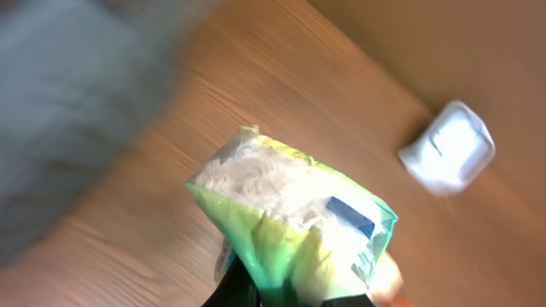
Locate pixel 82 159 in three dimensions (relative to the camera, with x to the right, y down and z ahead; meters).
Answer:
(-0.265, 0.006, 0.380)

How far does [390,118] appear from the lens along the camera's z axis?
0.548 meters

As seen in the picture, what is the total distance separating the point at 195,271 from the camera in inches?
16.32

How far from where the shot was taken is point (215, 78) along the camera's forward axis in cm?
47.1

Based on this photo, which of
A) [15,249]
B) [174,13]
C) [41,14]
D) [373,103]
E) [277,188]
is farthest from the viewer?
[373,103]

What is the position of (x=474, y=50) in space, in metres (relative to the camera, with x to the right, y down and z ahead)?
(0.317, -0.164, 0.434)

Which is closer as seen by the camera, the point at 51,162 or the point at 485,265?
the point at 51,162

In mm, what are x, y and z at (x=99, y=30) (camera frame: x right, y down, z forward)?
(-260, -185, 409)

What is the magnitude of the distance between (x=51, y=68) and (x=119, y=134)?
126 mm

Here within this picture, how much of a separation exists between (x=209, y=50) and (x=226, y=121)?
12.9 centimetres

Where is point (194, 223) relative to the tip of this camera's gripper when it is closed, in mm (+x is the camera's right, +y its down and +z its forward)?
(-120, 73, 330)

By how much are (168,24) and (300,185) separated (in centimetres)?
49.2

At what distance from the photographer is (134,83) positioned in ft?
1.339

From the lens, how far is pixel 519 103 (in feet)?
1.492

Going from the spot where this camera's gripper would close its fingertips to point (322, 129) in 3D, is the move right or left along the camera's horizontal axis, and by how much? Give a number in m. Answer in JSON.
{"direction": "right", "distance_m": 0.090}

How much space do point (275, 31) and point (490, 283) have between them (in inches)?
25.52

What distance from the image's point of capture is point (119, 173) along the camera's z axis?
41.0 centimetres

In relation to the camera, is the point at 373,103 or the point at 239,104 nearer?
the point at 239,104

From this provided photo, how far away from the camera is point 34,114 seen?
0.374 m

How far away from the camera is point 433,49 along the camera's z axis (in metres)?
0.477

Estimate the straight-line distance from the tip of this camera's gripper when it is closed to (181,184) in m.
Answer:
0.364

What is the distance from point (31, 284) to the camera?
1.191 ft

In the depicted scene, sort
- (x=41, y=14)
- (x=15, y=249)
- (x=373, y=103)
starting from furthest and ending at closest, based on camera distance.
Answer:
1. (x=373, y=103)
2. (x=41, y=14)
3. (x=15, y=249)

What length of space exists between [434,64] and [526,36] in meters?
0.133

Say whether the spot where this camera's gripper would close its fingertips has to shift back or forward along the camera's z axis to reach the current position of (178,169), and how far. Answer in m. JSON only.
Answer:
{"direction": "forward", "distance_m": 0.337}

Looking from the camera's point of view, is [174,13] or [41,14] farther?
[174,13]

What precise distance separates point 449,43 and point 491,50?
0.199 feet
